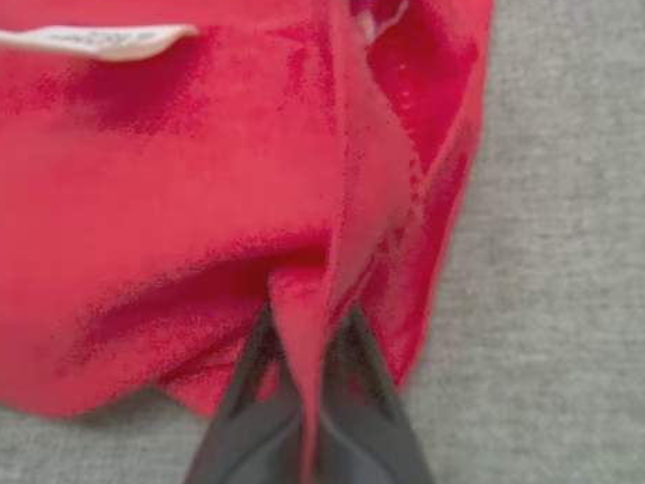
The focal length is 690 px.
The distance between the lens and the surface at (34, 375) is 0.11 meters.
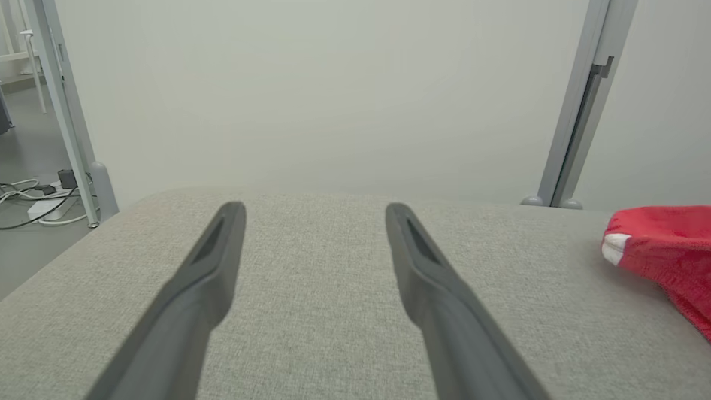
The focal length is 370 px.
The distance between the lens and the surface at (262, 214) is 0.41 meters.
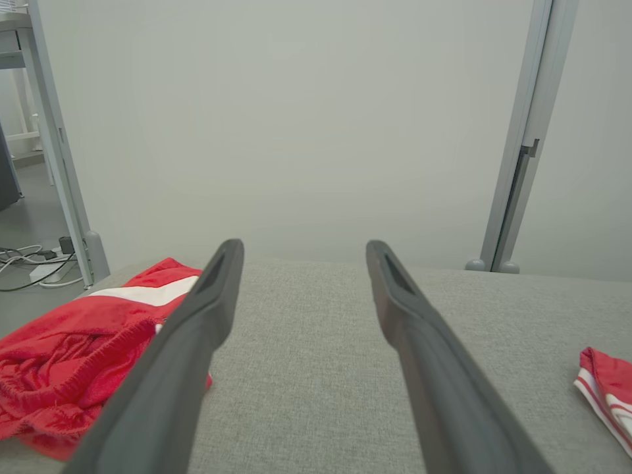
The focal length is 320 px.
The distance between the lens and the surface at (379, 56) is 0.58 meters.
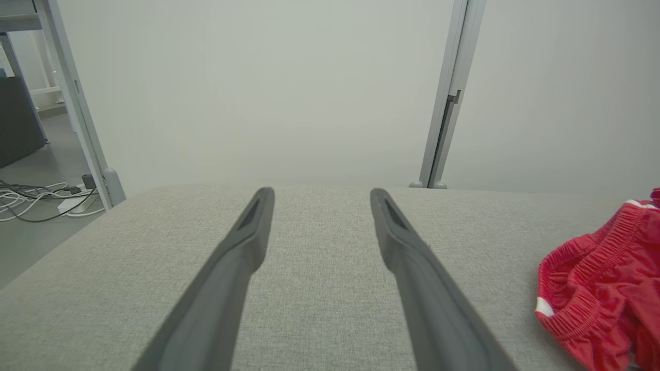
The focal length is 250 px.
The distance between the lens and the surface at (514, 331) is 0.21 meters.
